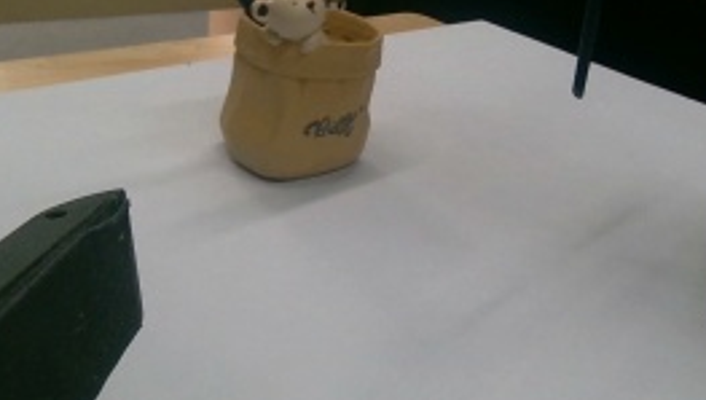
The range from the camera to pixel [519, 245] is 30.3 centimeters.
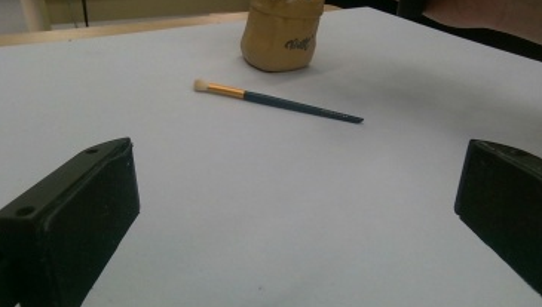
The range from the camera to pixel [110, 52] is 33.4 centimeters.
